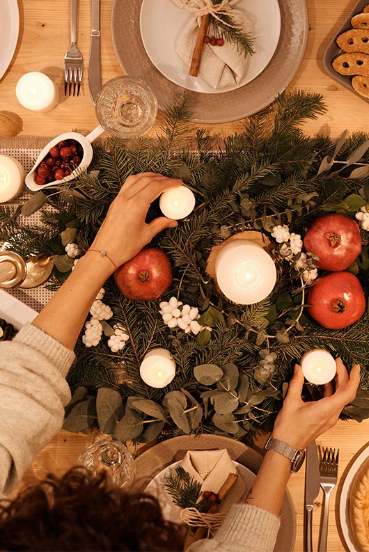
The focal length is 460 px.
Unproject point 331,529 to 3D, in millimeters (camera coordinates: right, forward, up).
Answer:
(306, 955, -530)

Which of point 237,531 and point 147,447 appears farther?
point 147,447

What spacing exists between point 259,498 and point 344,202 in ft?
1.76

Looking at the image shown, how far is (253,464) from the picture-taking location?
882mm

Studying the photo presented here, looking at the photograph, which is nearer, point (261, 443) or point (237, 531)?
point (237, 531)

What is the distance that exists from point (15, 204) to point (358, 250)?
660 millimetres

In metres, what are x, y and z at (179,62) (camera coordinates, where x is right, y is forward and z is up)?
(-0.01, 0.92, 0.43)

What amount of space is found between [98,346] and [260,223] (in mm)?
380

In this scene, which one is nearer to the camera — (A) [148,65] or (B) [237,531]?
(B) [237,531]

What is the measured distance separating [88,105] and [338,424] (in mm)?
840

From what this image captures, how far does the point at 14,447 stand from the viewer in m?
0.65

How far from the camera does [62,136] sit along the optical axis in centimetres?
87

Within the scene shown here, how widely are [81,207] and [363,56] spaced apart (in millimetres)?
618

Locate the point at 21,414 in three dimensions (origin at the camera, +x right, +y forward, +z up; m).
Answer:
(-0.24, 0.67, -0.20)

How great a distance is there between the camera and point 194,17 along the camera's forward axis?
89cm

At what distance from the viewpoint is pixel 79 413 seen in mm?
860

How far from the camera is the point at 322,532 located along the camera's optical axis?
93 centimetres

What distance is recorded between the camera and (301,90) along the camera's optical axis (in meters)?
0.94

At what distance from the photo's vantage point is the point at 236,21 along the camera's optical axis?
34.3 inches

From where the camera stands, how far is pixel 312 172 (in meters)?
0.86
